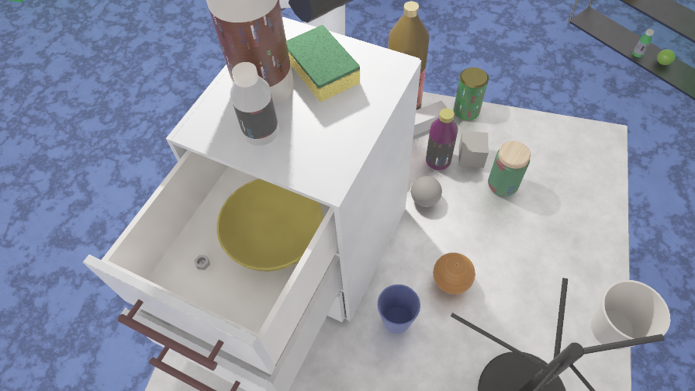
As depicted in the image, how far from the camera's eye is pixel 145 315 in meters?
0.798

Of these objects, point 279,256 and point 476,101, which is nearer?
point 279,256

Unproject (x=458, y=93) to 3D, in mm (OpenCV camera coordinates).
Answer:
(263, -243, 1261)

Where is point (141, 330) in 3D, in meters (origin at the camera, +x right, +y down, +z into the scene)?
(-0.262, 0.171, 0.673)

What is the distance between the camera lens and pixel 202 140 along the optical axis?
739 mm

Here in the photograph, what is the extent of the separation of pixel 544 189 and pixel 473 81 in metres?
0.294

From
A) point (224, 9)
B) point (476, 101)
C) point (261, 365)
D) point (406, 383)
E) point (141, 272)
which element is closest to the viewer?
point (224, 9)

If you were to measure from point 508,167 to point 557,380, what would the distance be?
421 millimetres

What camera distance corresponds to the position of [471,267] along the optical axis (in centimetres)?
103.4

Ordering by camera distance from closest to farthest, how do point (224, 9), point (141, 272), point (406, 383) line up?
point (224, 9) → point (141, 272) → point (406, 383)

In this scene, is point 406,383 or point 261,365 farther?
point 406,383

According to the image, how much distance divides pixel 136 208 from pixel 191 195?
1.402 m

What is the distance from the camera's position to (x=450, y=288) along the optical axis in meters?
1.027

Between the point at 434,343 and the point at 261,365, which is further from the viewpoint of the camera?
the point at 434,343

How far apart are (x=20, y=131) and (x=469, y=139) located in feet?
6.724

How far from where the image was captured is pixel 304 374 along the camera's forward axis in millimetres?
1001

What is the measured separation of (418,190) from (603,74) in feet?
5.458

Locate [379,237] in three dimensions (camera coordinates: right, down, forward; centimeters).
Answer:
(6.2, 8.1, 101.7)

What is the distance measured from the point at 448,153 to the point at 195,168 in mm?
601

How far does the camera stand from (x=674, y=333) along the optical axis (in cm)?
175.0

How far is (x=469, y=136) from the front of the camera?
47.65 inches

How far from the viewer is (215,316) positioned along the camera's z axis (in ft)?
2.015

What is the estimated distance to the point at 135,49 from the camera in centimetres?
257.0
